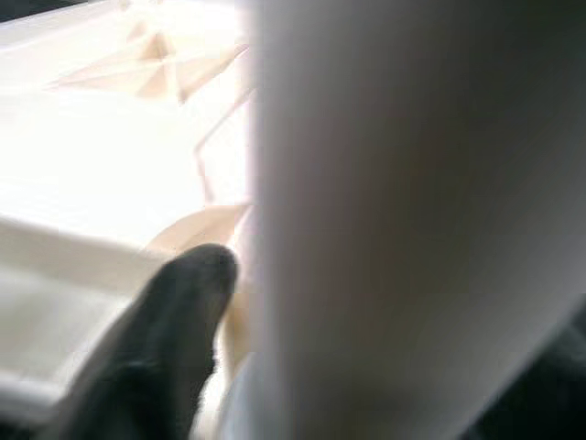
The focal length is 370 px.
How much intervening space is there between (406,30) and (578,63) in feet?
0.071

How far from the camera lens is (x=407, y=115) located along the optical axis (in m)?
0.049

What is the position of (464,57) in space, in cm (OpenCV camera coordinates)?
(2.1, -1.9, 4.5)

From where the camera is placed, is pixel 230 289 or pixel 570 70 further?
pixel 230 289

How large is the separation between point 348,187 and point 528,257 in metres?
0.035

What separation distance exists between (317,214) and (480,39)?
0.105 feet

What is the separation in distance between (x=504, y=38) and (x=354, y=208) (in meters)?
0.028

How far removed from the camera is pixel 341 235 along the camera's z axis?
0.062 meters

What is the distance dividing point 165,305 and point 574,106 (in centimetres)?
7.0

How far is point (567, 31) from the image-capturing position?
4.3 centimetres

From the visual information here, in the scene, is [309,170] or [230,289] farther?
[230,289]

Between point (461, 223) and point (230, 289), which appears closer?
point (461, 223)

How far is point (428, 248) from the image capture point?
0.085m

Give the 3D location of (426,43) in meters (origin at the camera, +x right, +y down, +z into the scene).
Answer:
(0.018, -0.022, 0.047)

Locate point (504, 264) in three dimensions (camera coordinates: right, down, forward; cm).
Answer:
(4.1, 0.9, 7.0)

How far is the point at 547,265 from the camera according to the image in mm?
64

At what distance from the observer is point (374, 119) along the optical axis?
0.172ft

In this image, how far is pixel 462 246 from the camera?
0.075m

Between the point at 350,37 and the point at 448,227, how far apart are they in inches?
1.43

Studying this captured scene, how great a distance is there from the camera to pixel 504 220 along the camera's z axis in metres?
0.053

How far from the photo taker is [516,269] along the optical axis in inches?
2.74
